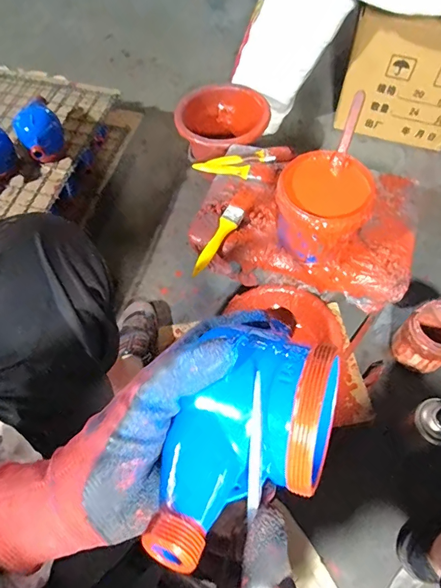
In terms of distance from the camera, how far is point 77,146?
82.5 cm

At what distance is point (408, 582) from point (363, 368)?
0.341 meters

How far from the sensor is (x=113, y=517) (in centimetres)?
20.3

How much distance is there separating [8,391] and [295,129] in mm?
1040

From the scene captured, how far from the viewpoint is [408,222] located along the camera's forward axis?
2.411 ft

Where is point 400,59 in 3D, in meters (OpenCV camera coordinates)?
(0.400, -0.522, 0.898)

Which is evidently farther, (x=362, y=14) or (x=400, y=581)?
(x=362, y=14)

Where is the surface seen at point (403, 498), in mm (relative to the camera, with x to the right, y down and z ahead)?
(303, 340, 669)

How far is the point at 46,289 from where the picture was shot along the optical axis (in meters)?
0.373

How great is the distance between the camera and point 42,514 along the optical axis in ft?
0.656

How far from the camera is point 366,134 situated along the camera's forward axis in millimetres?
1073

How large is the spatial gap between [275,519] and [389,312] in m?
0.747

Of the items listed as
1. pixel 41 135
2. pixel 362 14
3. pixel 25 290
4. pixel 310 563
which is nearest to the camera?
pixel 25 290

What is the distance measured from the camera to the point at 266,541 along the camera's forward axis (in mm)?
169

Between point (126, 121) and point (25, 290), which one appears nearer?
point (25, 290)

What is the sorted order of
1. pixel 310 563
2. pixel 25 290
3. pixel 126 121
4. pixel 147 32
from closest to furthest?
1. pixel 25 290
2. pixel 310 563
3. pixel 126 121
4. pixel 147 32

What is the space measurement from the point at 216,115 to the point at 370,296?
615 millimetres

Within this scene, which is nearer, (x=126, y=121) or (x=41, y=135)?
(x=41, y=135)

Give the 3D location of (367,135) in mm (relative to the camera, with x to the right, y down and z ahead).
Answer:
(390, -423, 1073)

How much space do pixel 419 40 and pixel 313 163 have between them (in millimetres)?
483

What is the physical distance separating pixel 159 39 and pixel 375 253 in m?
1.113

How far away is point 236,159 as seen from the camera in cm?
80.3

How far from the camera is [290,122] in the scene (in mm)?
1140
